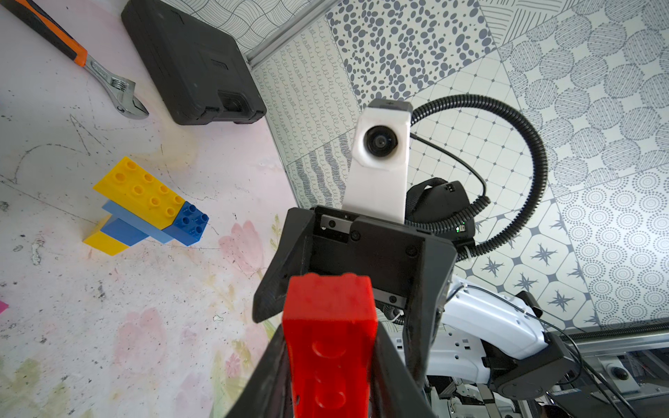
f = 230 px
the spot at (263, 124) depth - 0.68 m.
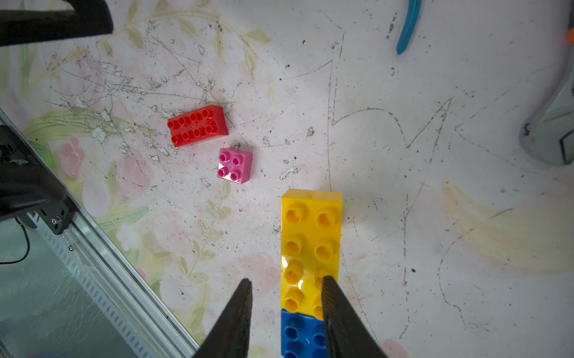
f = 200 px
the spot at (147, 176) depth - 0.28 m.
